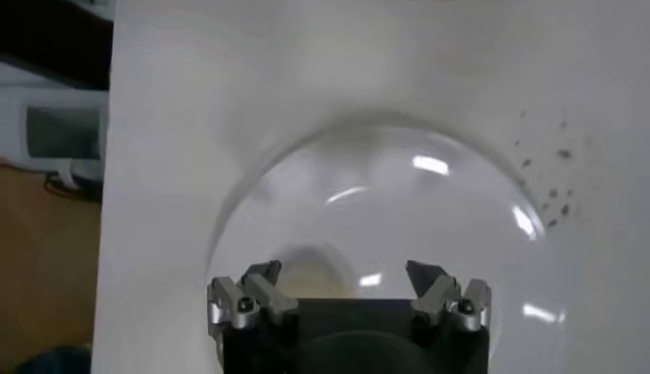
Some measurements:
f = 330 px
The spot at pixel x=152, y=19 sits 0.32 metres from the camera.
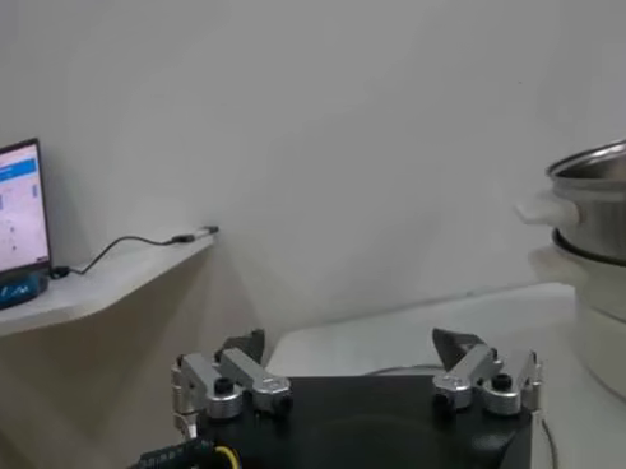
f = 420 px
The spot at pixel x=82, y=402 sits 0.91 metres from the camera.
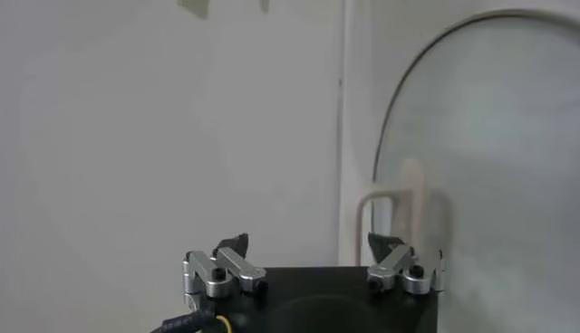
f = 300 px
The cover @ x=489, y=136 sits 0.16 metres from the camera.
